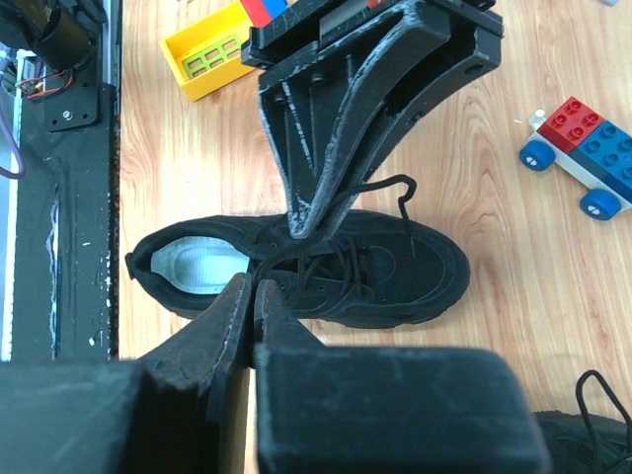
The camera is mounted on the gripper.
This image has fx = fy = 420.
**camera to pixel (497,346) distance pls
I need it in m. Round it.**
0.38

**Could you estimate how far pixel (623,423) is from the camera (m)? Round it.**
0.35

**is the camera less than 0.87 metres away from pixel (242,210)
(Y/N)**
Y

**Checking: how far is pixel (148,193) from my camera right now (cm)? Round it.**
44

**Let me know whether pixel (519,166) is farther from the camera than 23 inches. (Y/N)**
N

